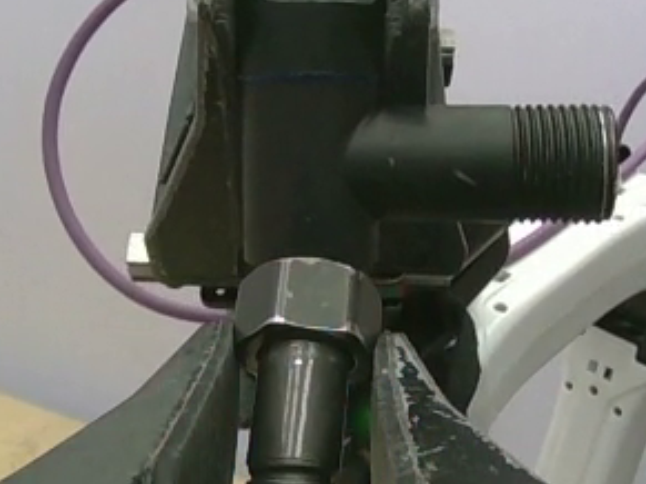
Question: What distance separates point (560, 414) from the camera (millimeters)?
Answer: 532 mm from the camera.

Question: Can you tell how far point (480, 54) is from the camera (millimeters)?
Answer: Depth: 797 mm.

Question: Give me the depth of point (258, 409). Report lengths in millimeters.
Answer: It's roughly 139 mm from the lens.

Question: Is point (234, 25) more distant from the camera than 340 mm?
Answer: no

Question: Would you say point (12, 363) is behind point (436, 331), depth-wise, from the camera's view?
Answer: yes

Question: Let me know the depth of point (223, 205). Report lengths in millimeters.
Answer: Point (223, 205) sits about 180 mm away.

